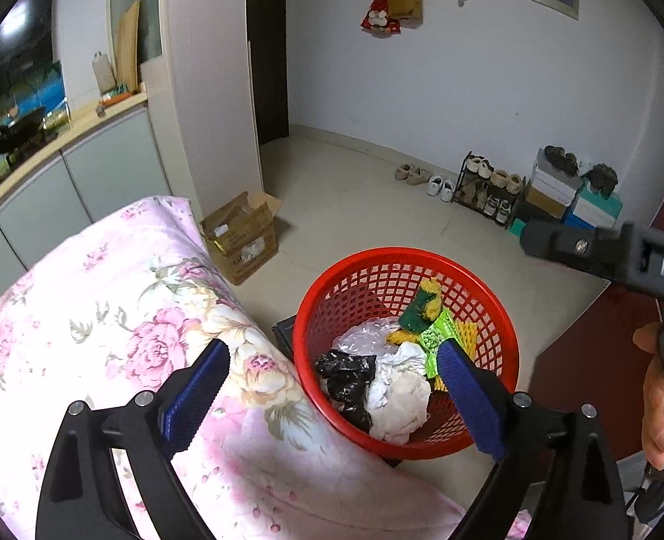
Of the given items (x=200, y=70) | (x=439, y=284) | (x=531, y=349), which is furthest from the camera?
(x=531, y=349)

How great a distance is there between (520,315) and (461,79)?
4.425 feet

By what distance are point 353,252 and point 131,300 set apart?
1073 millimetres

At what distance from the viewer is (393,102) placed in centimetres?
158.1

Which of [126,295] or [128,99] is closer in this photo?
[126,295]

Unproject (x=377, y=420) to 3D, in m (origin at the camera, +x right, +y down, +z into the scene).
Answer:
(0.041, 0.136, 0.219)

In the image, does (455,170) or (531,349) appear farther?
(455,170)

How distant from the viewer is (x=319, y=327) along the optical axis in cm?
25.5

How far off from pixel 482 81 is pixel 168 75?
1.568 m

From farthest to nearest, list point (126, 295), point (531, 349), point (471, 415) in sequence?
point (531, 349), point (126, 295), point (471, 415)

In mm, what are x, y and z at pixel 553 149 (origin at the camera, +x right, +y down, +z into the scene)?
(1202, -652, 1016)

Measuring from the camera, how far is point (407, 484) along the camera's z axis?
0.429ft

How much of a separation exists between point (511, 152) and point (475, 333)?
1617mm

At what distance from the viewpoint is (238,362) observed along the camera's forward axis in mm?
180

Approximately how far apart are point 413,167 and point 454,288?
160.3 centimetres

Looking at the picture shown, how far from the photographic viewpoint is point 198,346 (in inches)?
7.23

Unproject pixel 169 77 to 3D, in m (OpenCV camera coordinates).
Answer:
(-0.488, -0.580, 0.565)

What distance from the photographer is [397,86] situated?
1.486 m

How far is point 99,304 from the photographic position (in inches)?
7.89

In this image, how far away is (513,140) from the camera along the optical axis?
1.250m

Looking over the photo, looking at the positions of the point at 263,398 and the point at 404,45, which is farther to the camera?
the point at 404,45

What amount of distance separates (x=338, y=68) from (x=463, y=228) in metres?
1.428

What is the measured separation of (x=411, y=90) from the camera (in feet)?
4.750
